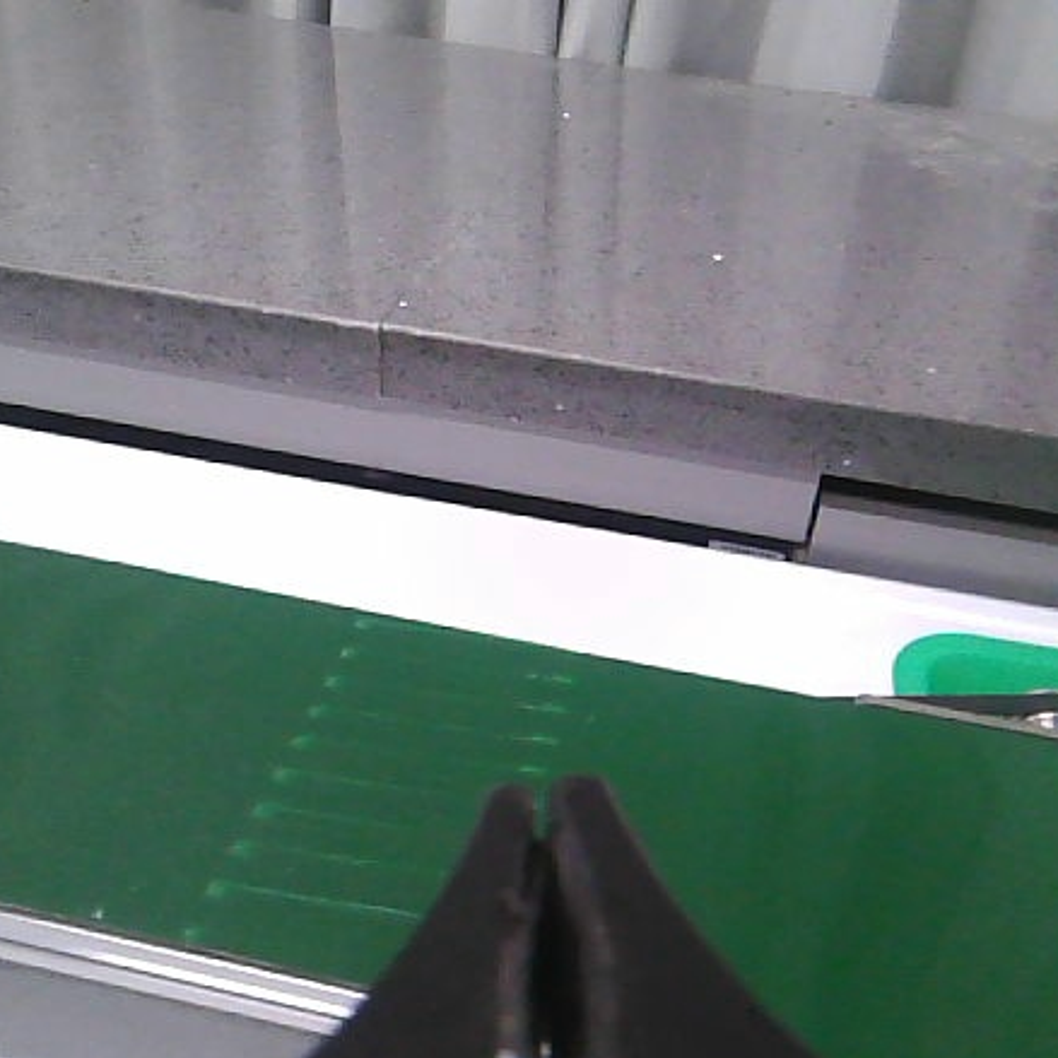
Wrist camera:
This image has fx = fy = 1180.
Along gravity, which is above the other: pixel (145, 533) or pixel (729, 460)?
Pixel (729, 460)

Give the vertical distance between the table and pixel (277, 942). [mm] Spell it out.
Sixty-six millimetres

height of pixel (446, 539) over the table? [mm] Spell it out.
Zero millimetres

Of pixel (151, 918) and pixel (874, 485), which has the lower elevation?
Pixel (874, 485)

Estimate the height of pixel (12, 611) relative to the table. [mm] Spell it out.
Sixty-six millimetres

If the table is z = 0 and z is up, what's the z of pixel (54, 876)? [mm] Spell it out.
Sixty-seven millimetres

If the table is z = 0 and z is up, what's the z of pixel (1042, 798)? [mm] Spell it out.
Sixty-nine millimetres

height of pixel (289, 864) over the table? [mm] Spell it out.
Sixty-six millimetres

